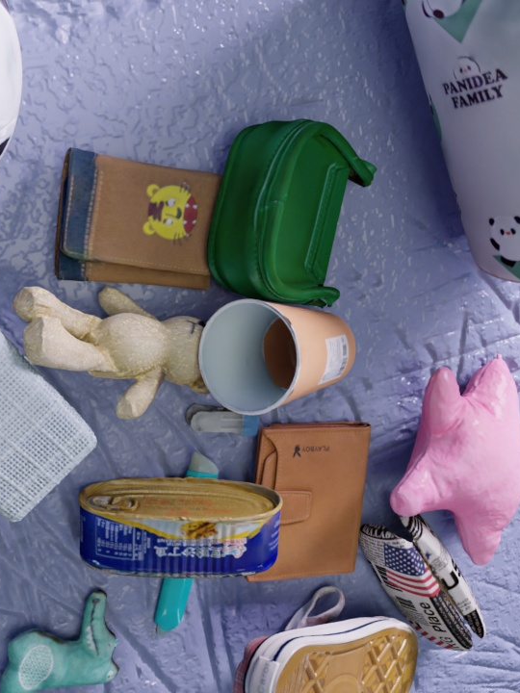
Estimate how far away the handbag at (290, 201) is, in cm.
64.5
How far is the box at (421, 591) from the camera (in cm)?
77.9
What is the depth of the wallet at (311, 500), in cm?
73.1
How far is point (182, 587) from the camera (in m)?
0.695
